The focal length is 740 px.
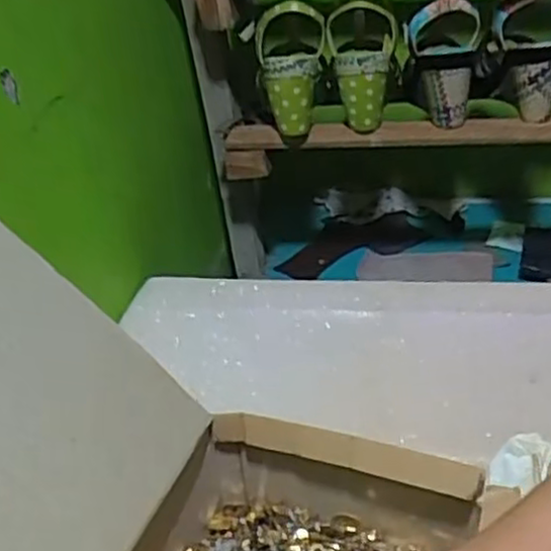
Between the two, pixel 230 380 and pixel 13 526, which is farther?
pixel 230 380

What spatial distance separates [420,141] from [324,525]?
0.503m

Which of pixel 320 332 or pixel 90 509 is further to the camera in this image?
pixel 320 332

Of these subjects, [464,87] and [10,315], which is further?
[464,87]

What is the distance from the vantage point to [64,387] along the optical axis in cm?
44.0

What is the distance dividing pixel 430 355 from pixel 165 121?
0.490 metres

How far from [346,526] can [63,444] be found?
197 millimetres

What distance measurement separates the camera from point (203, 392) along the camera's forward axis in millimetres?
680

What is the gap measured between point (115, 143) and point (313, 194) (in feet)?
1.160

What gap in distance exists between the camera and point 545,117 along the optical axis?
820mm

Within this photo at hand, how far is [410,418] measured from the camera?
0.640 metres

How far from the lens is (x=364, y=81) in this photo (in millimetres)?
803

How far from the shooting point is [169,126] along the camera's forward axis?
99.5 cm

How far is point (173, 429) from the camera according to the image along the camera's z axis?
469mm

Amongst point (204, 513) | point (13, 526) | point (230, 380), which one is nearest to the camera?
point (13, 526)

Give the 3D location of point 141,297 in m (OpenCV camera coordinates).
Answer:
(-0.137, 0.023, 0.786)

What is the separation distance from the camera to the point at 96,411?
17.52 inches

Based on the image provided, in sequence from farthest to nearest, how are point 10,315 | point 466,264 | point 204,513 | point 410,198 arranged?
point 410,198 > point 466,264 > point 204,513 > point 10,315

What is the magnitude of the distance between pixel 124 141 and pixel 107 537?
0.648 meters

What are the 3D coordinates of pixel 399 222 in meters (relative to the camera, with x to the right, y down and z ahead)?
(0.195, -0.082, 1.150)

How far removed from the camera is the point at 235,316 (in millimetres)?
753

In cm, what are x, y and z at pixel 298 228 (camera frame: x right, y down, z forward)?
(4.0, -7.7, 124.3)

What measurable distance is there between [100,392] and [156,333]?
0.944ft
